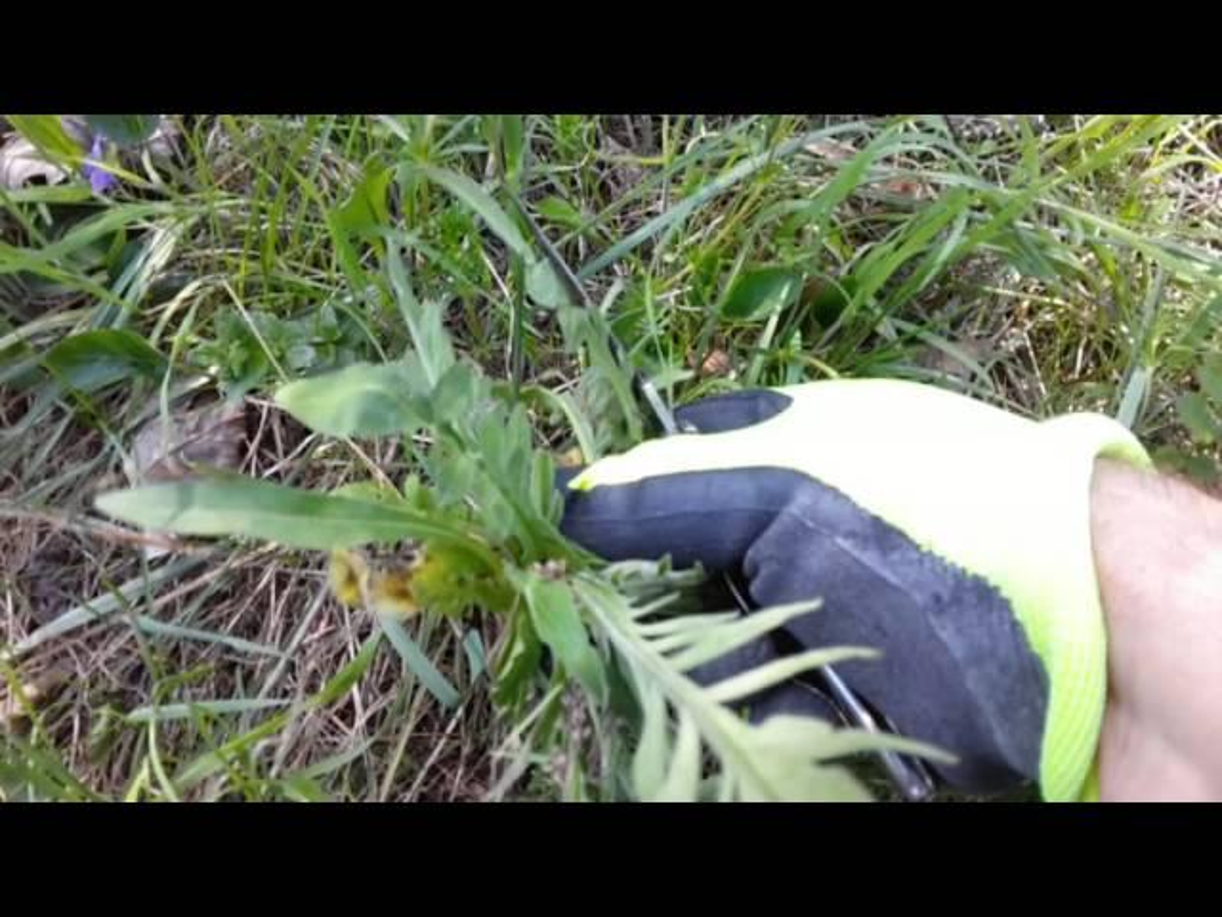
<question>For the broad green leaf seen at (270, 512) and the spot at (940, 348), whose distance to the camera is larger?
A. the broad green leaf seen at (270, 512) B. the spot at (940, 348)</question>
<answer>B.</answer>
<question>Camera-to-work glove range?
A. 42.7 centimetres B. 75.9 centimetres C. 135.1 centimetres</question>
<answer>A.</answer>
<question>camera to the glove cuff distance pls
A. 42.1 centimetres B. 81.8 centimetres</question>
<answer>A.</answer>
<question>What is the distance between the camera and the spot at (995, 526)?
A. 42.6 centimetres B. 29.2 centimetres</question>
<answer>A.</answer>
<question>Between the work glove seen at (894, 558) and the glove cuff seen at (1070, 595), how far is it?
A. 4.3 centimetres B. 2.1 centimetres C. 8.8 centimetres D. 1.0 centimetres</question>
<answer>A.</answer>
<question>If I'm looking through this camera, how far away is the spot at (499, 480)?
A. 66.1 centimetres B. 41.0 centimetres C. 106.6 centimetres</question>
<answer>B.</answer>
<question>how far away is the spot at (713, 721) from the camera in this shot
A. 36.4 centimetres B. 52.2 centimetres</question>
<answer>A.</answer>
